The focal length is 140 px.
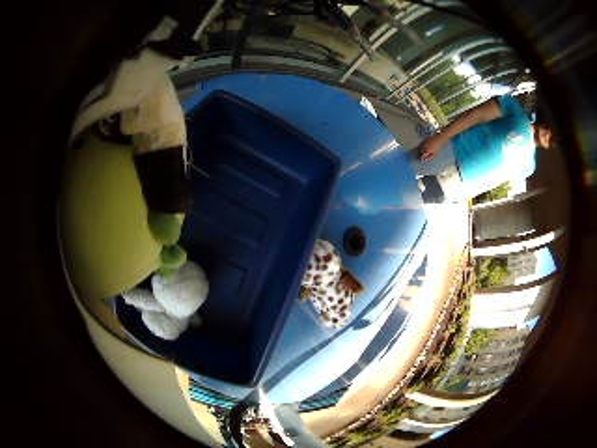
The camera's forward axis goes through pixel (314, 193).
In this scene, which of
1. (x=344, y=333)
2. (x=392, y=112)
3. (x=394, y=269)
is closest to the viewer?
(x=344, y=333)

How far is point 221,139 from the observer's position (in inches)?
8.64

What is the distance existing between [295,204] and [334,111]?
34.2 cm

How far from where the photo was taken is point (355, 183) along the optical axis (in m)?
0.366

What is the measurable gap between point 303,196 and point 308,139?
4.42 inches

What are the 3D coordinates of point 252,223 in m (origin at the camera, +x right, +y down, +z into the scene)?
(-0.101, 0.027, 0.229)

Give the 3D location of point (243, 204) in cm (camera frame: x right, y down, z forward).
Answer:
(-11.8, -0.4, 22.7)

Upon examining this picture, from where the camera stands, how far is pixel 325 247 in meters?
0.213

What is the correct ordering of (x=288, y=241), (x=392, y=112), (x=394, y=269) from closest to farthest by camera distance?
(x=288, y=241)
(x=394, y=269)
(x=392, y=112)

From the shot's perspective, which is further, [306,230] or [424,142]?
[424,142]

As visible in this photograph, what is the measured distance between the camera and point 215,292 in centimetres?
17.8

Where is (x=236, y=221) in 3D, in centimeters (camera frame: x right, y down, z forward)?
(-12.7, 2.4, 21.7)

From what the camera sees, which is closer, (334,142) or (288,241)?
(288,241)

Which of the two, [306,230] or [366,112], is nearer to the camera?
[306,230]

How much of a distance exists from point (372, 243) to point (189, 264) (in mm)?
394

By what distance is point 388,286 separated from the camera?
0.372 meters

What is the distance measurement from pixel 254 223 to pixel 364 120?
0.515 metres

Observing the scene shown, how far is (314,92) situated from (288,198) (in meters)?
0.367

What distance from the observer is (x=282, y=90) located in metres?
0.314

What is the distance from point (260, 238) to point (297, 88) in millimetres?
426

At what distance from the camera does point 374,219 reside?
1.240ft

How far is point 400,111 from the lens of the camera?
2.383m

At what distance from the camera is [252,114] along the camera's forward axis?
0.559 ft
